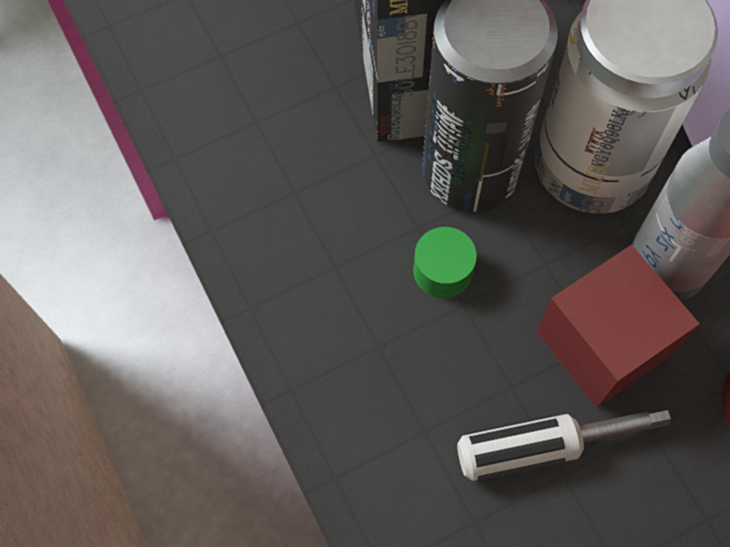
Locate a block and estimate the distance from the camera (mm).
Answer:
(615, 325), 471 mm

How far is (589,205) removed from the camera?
0.53m

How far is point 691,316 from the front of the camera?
1.548 ft

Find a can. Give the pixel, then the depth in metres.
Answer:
[484,98], 0.438 metres

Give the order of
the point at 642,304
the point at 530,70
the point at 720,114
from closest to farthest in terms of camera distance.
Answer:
the point at 530,70, the point at 642,304, the point at 720,114

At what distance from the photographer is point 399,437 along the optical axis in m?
0.50

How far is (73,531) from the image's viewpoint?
0.90 m

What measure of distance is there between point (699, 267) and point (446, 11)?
17.2cm

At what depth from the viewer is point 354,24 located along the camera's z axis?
0.59 m

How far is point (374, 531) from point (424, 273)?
0.423ft

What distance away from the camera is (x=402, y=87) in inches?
20.31

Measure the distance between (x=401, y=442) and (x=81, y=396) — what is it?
904 mm

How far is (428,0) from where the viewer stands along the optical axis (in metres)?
0.45

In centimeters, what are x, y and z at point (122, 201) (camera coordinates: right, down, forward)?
(-34.6, -10.4, 145.0)

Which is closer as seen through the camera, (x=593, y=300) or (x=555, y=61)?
(x=593, y=300)

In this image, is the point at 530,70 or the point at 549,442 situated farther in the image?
the point at 549,442

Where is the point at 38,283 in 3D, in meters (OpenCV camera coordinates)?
(-0.452, 0.013, 1.404)

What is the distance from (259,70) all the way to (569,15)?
18.5cm

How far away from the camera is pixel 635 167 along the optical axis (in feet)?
1.62
